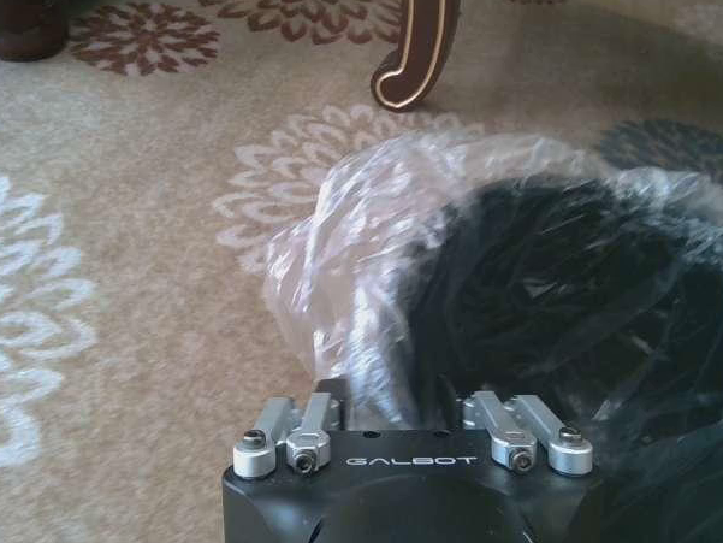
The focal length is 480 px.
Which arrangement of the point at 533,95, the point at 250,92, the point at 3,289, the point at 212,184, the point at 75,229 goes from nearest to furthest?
the point at 3,289, the point at 75,229, the point at 212,184, the point at 250,92, the point at 533,95

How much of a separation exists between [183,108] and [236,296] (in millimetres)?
321

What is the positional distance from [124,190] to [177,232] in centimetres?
9.0

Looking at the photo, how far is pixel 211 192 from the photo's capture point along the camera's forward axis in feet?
1.84

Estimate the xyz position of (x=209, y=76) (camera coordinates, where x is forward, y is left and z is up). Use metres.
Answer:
(0.701, 0.222, 0.285)

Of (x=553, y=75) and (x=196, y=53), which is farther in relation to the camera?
(x=553, y=75)

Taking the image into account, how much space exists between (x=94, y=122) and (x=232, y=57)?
239 millimetres

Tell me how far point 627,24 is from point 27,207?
3.803 ft

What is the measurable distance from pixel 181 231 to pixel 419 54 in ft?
1.28

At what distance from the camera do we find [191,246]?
508 mm

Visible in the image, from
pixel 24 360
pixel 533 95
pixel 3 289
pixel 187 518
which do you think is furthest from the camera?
pixel 533 95

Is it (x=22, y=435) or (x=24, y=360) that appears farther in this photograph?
(x=24, y=360)

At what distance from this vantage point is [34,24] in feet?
2.08

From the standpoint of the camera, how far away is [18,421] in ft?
1.24

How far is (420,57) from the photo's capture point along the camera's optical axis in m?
0.64

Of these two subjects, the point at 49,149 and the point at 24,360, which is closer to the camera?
the point at 24,360

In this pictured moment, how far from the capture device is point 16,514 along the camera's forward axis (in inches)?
13.41

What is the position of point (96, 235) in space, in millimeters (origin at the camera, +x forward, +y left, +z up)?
(501, 278, 38)

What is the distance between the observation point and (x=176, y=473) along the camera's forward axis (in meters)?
0.37

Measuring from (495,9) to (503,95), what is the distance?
323 mm

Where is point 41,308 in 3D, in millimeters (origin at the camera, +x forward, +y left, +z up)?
(442, 297, -35)

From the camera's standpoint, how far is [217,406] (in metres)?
0.41

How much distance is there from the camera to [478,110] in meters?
0.74
